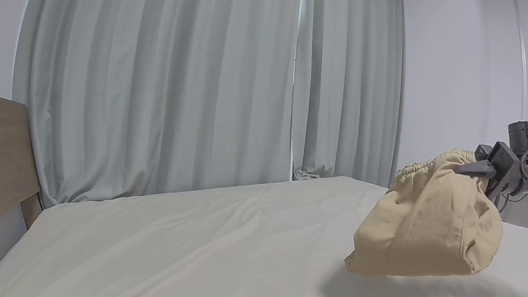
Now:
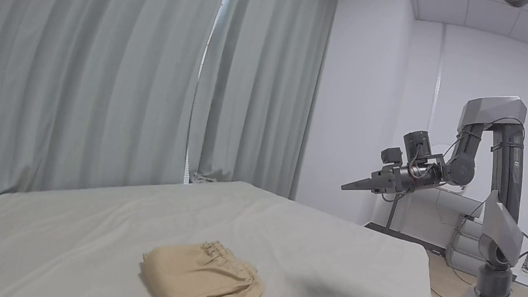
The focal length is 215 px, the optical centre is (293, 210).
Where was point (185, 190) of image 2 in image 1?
[296, 186]
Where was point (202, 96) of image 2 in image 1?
[299, 95]
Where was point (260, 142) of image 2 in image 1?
[357, 136]
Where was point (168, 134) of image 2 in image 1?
[273, 134]
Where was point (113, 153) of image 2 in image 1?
[224, 156]
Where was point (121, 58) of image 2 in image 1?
[220, 66]
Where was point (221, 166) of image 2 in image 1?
[323, 162]
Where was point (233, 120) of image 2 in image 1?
[330, 116]
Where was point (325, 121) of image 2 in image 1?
[417, 107]
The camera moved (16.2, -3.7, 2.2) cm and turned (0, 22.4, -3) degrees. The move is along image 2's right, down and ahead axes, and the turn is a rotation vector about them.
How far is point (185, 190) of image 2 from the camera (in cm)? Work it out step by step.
Match in image 1: (296, 186)
Lens distortion: too large to triangulate
Depth by eye ≈ 116.7 cm
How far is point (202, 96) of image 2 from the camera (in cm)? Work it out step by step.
Match in image 1: (299, 95)
Lens distortion: too large to triangulate
Depth by eye ≈ 121.6 cm
